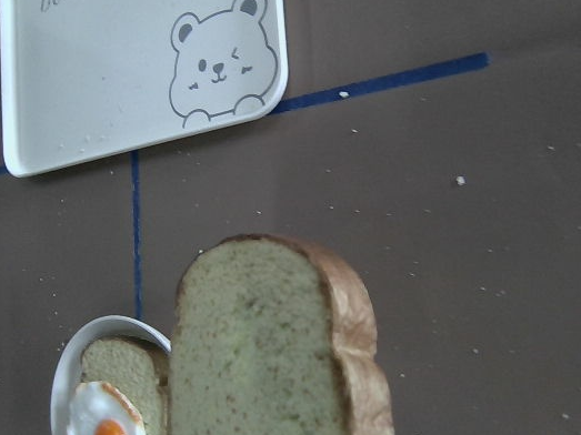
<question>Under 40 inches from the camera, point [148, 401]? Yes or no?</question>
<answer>yes</answer>
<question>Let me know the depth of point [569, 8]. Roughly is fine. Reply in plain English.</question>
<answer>The depth is 12 inches.</answer>
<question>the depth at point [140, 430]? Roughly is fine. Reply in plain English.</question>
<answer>It's about 17 inches away.</answer>
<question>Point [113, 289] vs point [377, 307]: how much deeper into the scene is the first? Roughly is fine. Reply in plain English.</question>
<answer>by 6 inches</answer>
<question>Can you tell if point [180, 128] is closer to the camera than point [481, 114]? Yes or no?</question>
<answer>no</answer>
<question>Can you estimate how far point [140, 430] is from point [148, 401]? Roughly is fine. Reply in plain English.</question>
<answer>About 1 inch.</answer>
